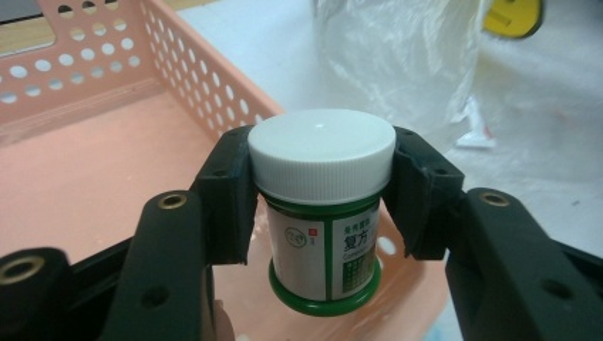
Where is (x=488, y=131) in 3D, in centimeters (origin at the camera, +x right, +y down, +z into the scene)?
(17.0, -3.6, 27.9)

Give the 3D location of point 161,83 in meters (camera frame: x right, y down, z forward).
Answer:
(-0.126, -0.079, 0.277)

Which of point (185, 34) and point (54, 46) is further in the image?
point (54, 46)

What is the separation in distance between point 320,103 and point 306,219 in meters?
0.22

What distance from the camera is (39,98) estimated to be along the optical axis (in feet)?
0.77

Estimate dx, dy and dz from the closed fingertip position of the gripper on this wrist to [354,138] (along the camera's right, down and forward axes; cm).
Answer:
(1.0, -0.4, -2.2)

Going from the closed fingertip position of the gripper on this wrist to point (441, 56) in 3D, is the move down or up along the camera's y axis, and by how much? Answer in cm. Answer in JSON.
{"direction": "up", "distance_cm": 6.6}

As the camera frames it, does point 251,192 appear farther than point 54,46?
No

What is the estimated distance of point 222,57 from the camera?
0.582ft

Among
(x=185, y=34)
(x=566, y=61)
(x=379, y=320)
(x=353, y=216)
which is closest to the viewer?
(x=353, y=216)

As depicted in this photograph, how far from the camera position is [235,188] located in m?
0.07

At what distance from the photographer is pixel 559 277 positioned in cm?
4.9

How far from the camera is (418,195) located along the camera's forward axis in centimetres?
7.4

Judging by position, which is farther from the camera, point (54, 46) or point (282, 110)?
point (54, 46)

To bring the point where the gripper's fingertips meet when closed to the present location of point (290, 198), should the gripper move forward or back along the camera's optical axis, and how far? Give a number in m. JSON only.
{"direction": "back", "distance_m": 0.027}

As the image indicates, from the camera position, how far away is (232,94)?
0.18 metres

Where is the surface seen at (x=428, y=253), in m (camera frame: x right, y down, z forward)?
(0.032, 0.021, 0.077)

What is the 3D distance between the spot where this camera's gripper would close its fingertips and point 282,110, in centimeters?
5.6

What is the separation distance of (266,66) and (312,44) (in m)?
0.06

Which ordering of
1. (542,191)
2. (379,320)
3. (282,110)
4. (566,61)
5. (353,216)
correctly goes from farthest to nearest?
(566,61) > (542,191) > (282,110) > (379,320) > (353,216)

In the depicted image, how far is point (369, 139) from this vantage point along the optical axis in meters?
0.08

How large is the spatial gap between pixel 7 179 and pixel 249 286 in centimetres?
18.2

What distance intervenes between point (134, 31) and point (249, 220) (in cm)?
23.9

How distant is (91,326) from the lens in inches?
2.33

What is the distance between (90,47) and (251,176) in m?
0.23

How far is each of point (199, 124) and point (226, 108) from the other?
0.06 meters

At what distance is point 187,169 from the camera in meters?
0.23
